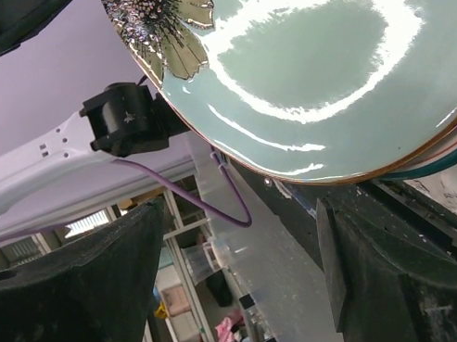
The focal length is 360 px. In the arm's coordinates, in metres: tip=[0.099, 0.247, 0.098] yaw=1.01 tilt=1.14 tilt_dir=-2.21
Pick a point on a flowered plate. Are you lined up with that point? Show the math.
Flowered plate: pixel (259, 32)
Spot straight below the gripper: (293, 184)
Gap right in the picture ≈ -0.043 m
Gap up in the picture ≈ 0.049 m
Picture right, in the arm's axes = (cos(yaw), sin(yaw)) = (cos(1.01), sin(1.01)) = (0.532, 0.847)
Picture up, in the arm's axes = (-sin(yaw), cos(yaw)) = (-0.847, 0.532)
Move = gap right · picture right + gap up · picture up = -0.043 · (0.532, 0.847) + 0.049 · (-0.847, 0.532) = (-0.064, -0.010) m
Target = tip + move = (0.099, 0.247) + (-0.064, -0.010) = (0.035, 0.237) m
Length of the move = √((-0.064)² + (-0.010)²) = 0.065 m
Lined up (within 0.02 m)? 0.065 ≥ 0.02, so no
